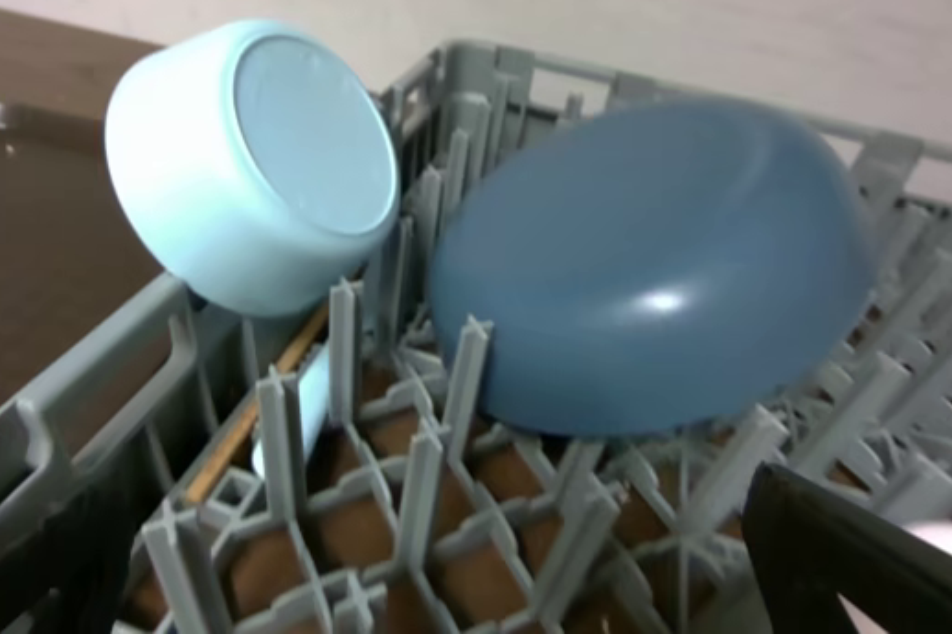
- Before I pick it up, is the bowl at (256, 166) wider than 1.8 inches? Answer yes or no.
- Yes
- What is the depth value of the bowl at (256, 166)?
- 0.20 metres
